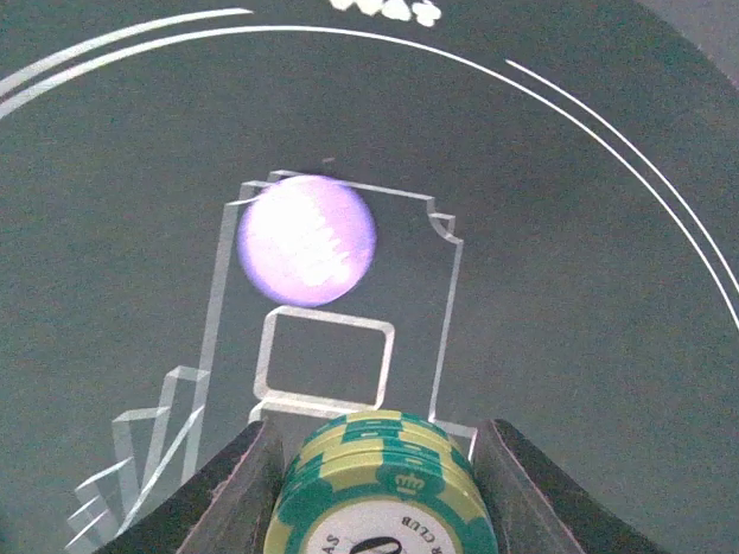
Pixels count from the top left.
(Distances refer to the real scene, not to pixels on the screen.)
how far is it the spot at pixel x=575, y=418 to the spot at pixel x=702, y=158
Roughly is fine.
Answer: Around 11 cm.
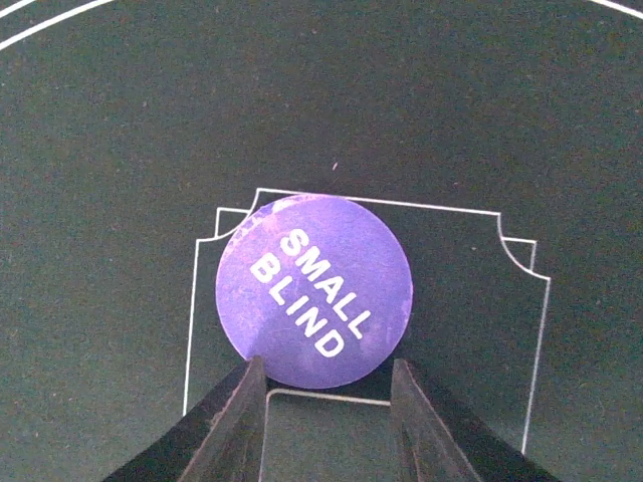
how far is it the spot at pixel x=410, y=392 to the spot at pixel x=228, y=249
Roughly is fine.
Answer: Around 5 cm.
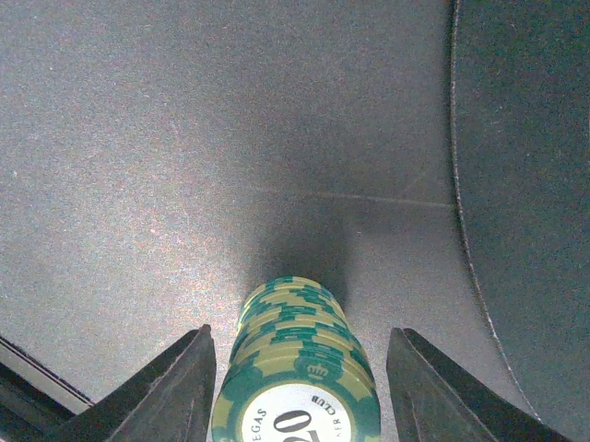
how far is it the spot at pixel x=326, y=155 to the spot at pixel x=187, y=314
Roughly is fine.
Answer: Around 8 cm.
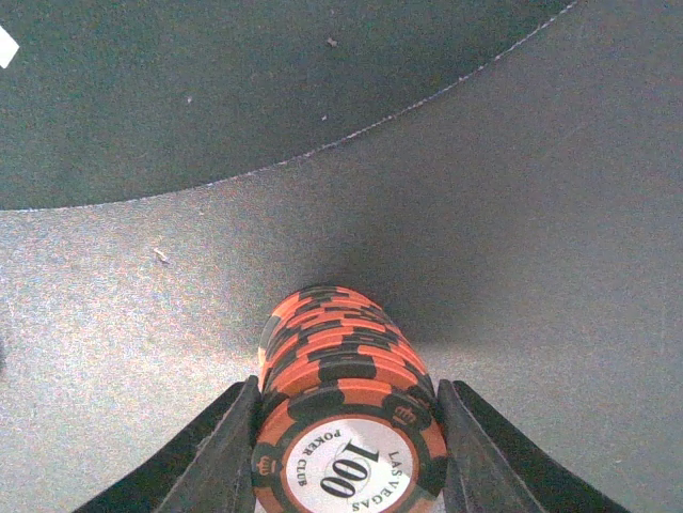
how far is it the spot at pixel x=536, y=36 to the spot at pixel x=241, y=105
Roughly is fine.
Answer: Around 8 cm.
